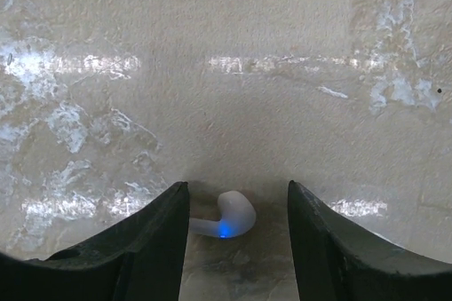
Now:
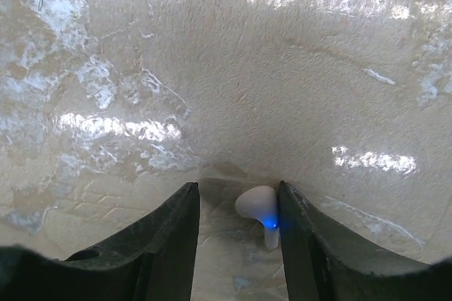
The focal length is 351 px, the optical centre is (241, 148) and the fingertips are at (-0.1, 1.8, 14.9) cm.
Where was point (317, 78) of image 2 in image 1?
[277, 100]
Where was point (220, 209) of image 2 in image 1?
[202, 240]
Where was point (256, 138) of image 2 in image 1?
[227, 164]
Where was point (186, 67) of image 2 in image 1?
[154, 102]
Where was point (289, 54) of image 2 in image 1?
[249, 81]
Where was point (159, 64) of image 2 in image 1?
[128, 103]
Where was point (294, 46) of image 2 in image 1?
[252, 73]
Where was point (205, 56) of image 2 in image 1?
[171, 91]
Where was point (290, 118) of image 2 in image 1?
[258, 140]
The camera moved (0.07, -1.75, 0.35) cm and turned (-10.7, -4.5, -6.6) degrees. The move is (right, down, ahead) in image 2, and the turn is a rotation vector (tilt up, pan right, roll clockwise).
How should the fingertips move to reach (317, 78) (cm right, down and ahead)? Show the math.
Match in image 1: (277, 100)
Lens distortion: small
Without the rotation = (277, 100) rotated by (10.7, 4.5, 6.6) degrees = (317, 36)
Disparity in y = 36 − 78 = -42 px
Pixels from centre = 36 − 148 = -112 px
Depth = (focal length × move down − pixels from centre × move ahead) ÷ disparity = (351 × (-1.75) − (-112) × 0.35) ÷ (-42) = (-614.25 − (-39.2)) ÷ (-42) = -575.05 ÷ (-42) = 13.7 cm
Right of the camera = (x − centre x) × depth ÷ focal length = (317 − 241) × 13.7 ÷ 351 = 3.0 cm
Down from the camera = (y − centre y) × depth ÷ focal length = (78 − 148) × 13.7 ÷ 351 = -2.7 cm
From the fingertips = (right, down, depth) − fingertips = (3.0, -2.7, 13.7) − (-0.1, 1.8, 14.9) = (3.1, -4.5, -1.2) cm
Between the fingers? no
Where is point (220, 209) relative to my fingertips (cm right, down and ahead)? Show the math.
Match in image 1: (202, 240)
Lens distortion: small
Without the rotation = (202, 240) rotated by (10.7, 4.5, 6.6) degrees = (224, 169)
Disparity in y = 169 − 209 = -40 px
Pixels from centre = 169 − 148 = 21 px
Depth = (focal length × move down − pixels from centre × move ahead) ÷ disparity = (351 × (-1.75) − 21 × 0.35) ÷ (-40) = (-614.25 − 7.35) ÷ (-40) = -621.6 ÷ (-40) = 15.5 cm
Right of the camera = (x − centre x) × depth ÷ focal length = (220 − 241) × 15.5 ÷ 351 = -0.9 cm
Down from the camera = (y − centre y) × depth ÷ focal length = (209 − 148) × 15.5 ÷ 351 = 2.7 cm
From the fingertips = (right, down, depth) − fingertips = (-0.9, 2.7, 15.5) − (-0.1, 1.8, 14.9) = (-0.8, 0.9, 0.6) cm
Between the fingers? maybe
